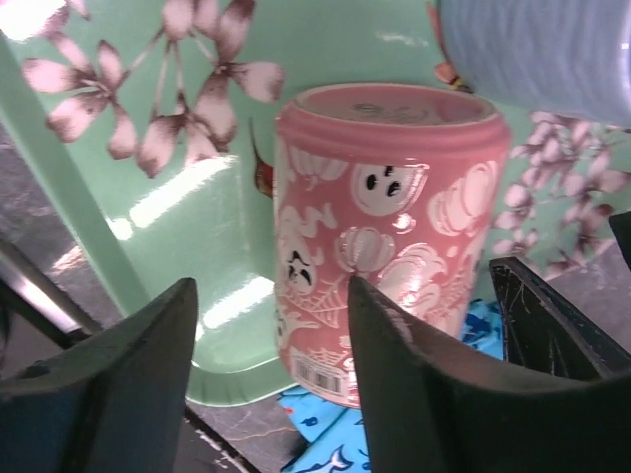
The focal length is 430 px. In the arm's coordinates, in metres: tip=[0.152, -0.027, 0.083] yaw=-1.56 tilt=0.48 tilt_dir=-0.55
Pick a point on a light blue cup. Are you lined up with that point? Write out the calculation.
Light blue cup: pixel (582, 55)
Going straight down, the gripper lands at: (230, 205)
Gap right in the image ≈ 0.104 m
Gap up in the image ≈ 0.072 m
Image right, in the arm's axes = (cos(yaw), sin(yaw)) = (cos(-1.56), sin(-1.56)) = (0.011, -1.000)
Image up, in the arm's axes = (-sin(yaw), cos(yaw)) = (1.000, 0.011)
Move = gap right × image right + gap up × image up = 0.104 × (0.011, -1.000) + 0.072 × (1.000, 0.011) = (0.073, -0.103) m
Target = tip + move = (0.152, -0.027) + (0.073, -0.103) = (0.225, -0.130) m
Length of the move = √(0.073² + (-0.103)²) = 0.126 m
Lined up (within 0.02 m)? 0.126 ≥ 0.02, so no
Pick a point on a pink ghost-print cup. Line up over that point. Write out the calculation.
Pink ghost-print cup: pixel (391, 152)
Going straight down, the gripper lands at: (230, 205)
Gap right in the image ≈ 0.036 m
Gap up in the image ≈ 0.048 m
Image right, in the arm's axes = (cos(yaw), sin(yaw)) = (cos(-1.56), sin(-1.56)) = (0.011, -1.000)
Image up, in the arm's axes = (-sin(yaw), cos(yaw)) = (1.000, 0.011)
Move = gap right × image right + gap up × image up = 0.036 × (0.011, -1.000) + 0.048 × (1.000, 0.011) = (0.048, -0.035) m
Target = tip + move = (0.152, -0.027) + (0.048, -0.035) = (0.200, -0.062) m
Length of the move = √(0.048² + (-0.035)²) = 0.059 m
Lined up before the move (within 0.02 m)? 0.059 ≥ 0.02, so no
